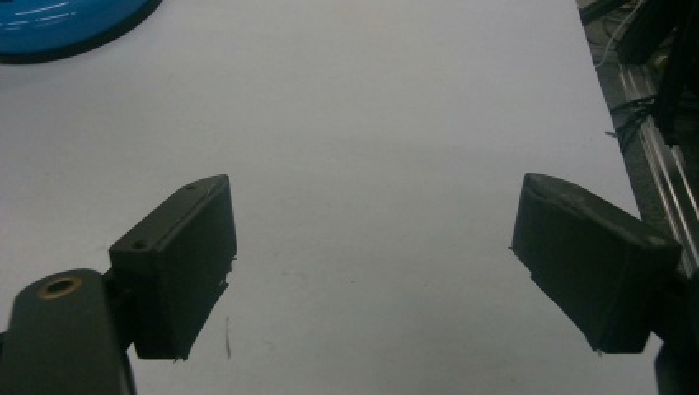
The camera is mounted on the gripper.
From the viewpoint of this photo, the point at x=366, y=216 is 158 millimetres away.
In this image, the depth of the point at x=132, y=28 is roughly 240 millimetres.
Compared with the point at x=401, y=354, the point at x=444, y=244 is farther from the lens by 22 millimetres.
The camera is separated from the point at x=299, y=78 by 208 millimetres.
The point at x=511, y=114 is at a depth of 186 millimetres.
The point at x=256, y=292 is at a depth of 143 millimetres.
